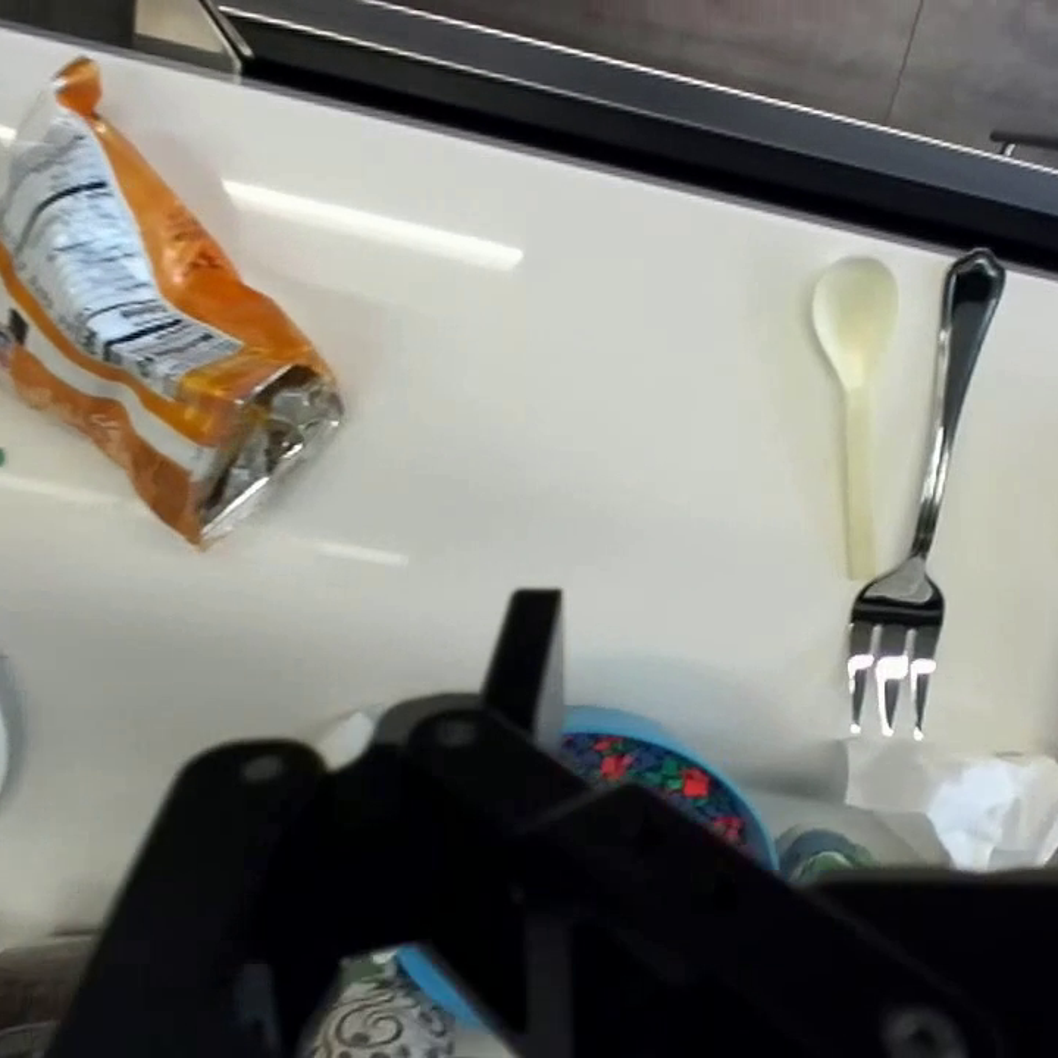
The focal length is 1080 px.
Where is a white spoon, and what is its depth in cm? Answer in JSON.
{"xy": [855, 288], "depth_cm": 43.6}
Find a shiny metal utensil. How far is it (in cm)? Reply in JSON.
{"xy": [895, 626], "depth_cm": 49.0}
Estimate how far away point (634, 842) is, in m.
0.091
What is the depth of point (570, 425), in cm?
45.9
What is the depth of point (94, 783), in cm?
52.1
